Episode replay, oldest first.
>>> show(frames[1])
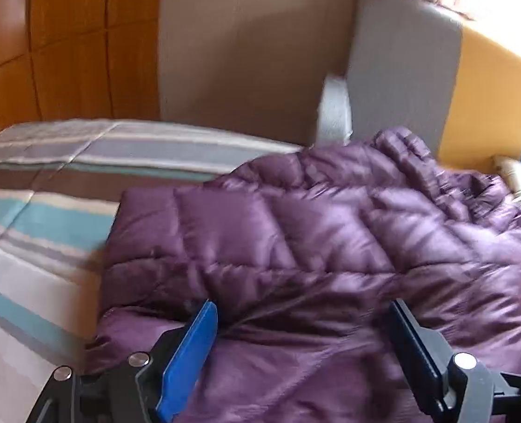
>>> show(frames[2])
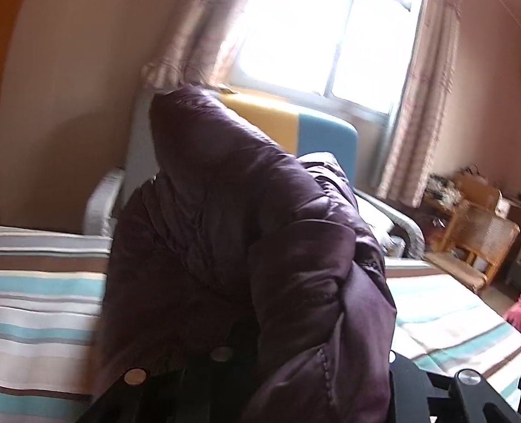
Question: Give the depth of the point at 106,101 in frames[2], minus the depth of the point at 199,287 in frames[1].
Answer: 110.9 centimeters

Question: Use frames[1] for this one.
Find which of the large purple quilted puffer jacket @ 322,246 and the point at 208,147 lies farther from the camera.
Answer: the point at 208,147

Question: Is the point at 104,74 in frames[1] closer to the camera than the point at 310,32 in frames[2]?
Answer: yes

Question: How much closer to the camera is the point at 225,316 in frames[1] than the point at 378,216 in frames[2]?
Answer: 99.2 centimeters

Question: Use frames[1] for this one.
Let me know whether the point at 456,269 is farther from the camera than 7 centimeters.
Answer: yes

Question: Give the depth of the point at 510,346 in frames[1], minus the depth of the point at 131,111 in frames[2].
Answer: -97.6 centimeters

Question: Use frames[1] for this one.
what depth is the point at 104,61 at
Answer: roughly 97.6 centimeters

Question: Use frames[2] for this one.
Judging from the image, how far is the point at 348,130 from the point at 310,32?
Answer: roughly 65.2 centimeters

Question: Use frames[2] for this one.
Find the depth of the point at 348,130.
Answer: roughly 144.5 centimeters

